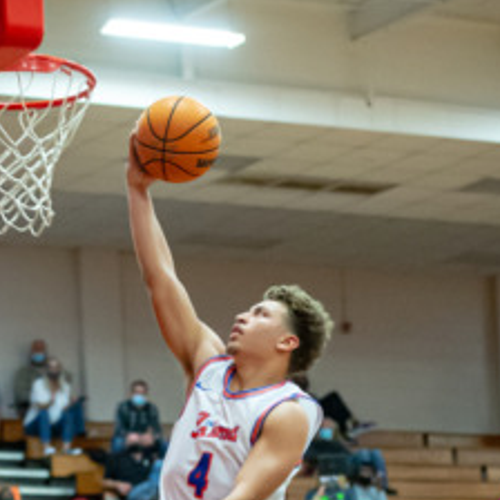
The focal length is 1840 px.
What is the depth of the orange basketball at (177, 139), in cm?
543.8
